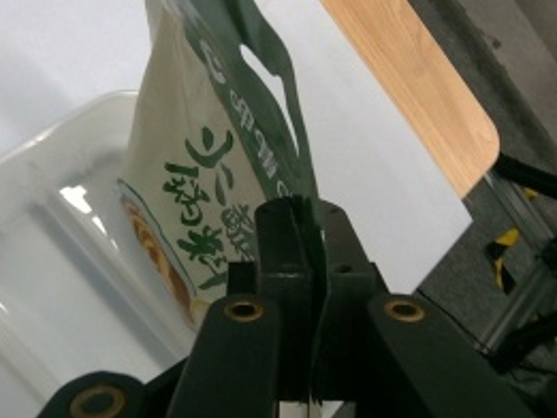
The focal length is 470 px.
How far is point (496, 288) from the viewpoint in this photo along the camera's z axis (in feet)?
3.798

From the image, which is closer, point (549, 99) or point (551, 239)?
point (551, 239)

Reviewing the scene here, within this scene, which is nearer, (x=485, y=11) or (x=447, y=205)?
(x=447, y=205)

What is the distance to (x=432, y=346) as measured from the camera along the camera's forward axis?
6.3 cm

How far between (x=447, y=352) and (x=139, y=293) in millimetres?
190

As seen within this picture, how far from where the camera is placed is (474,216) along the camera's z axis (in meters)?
1.166

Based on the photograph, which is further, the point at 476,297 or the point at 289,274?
the point at 476,297

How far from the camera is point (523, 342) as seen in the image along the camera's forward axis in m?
1.089

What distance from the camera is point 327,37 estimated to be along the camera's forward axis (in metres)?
0.301

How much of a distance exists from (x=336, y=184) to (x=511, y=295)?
1.052 m

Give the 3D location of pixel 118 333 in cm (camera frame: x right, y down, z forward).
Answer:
(-7.8, 6.1, 22.1)

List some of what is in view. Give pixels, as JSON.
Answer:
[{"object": "pouch", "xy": [216, 152]}]

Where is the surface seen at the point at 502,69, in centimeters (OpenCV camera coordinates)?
(60.1, -37.7, 127.1)

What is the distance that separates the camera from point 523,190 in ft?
3.961

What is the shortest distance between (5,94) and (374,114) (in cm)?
21.5

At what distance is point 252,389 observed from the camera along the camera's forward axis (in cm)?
5.5

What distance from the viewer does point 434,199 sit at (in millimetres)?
317

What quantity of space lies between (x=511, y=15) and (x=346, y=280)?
4.915ft
